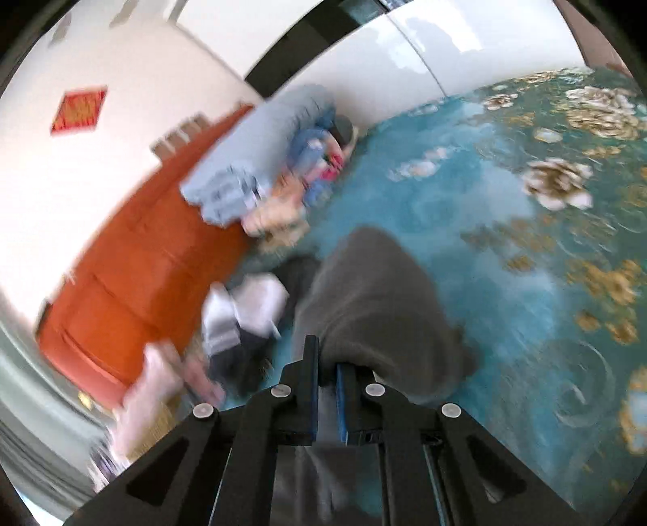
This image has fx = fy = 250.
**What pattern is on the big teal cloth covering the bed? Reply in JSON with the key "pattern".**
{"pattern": "floral"}

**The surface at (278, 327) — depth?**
~50.4 cm.

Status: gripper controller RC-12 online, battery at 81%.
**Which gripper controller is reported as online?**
Controller RC-12

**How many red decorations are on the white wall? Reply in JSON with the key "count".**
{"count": 1}

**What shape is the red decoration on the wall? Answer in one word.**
Square

